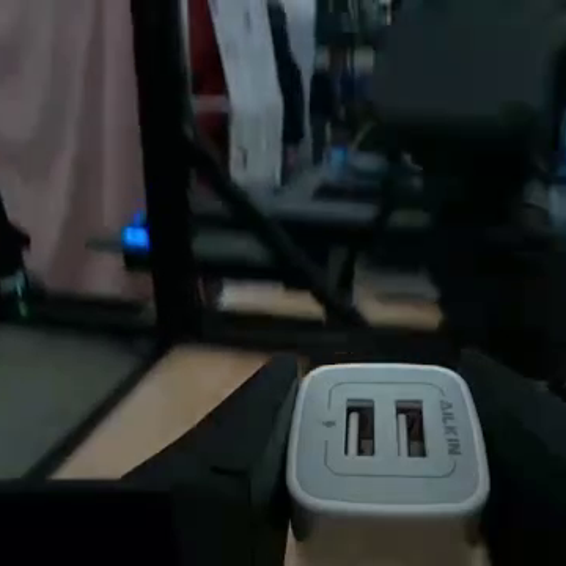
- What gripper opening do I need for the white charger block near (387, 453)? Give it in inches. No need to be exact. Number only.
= 1
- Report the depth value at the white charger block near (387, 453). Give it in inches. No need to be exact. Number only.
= 3
